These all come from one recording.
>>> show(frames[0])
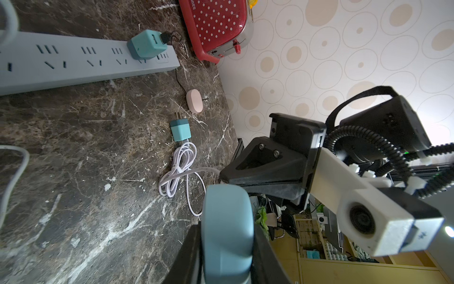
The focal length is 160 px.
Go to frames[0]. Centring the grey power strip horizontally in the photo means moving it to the right.
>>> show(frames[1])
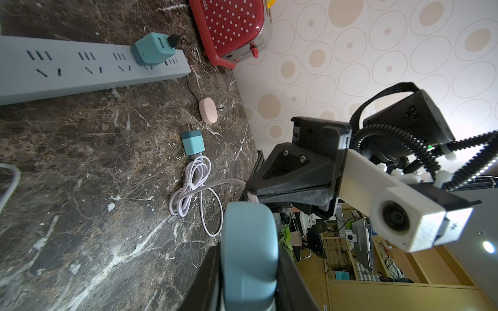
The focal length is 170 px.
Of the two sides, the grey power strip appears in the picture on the left.
